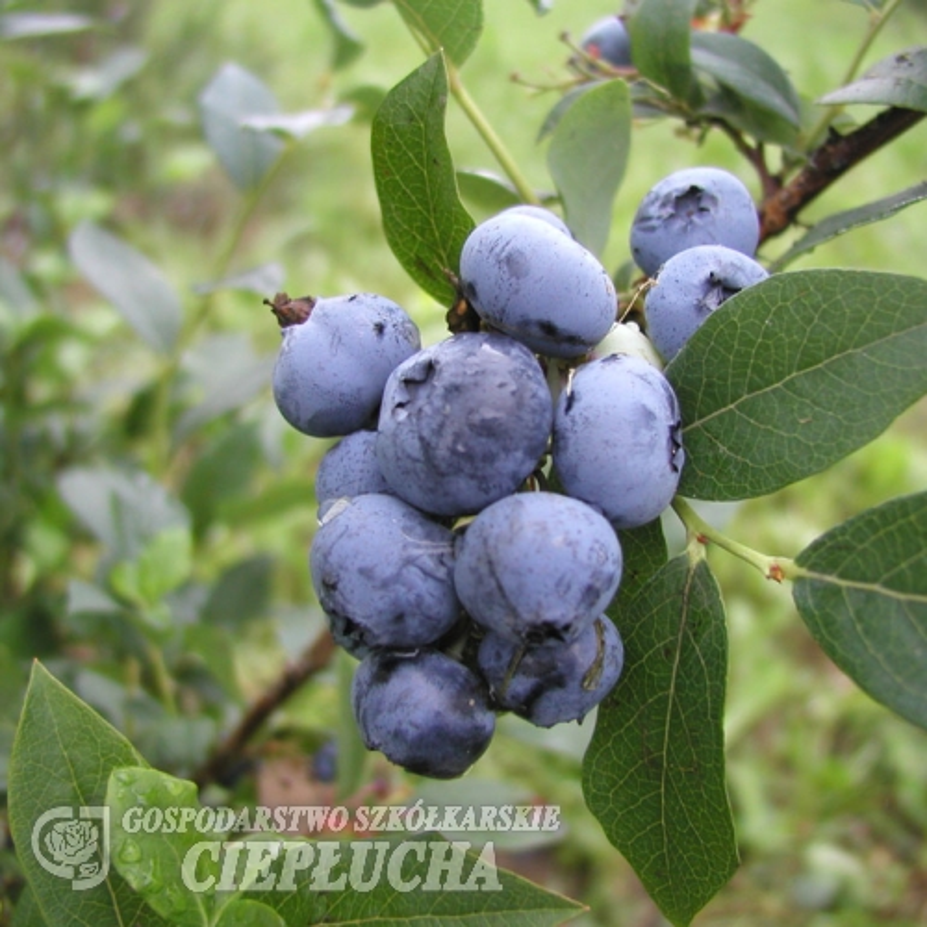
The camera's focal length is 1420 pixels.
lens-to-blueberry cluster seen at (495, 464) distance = 4.8 inches.
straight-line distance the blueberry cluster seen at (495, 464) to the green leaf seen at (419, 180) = 1.2 inches.
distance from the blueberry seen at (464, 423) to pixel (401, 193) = 1.1 inches.
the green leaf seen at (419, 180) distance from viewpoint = 5.3 inches.
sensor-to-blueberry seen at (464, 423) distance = 4.7 inches.
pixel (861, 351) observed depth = 4.9 inches.
